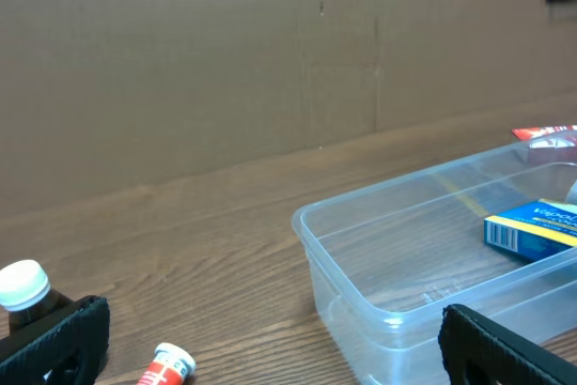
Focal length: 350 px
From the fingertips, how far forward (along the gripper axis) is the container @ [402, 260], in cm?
approx. 21.3 cm
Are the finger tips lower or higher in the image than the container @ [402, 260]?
lower
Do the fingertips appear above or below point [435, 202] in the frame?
below
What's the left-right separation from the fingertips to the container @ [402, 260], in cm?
right 12.9 cm
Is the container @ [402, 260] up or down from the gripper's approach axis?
down
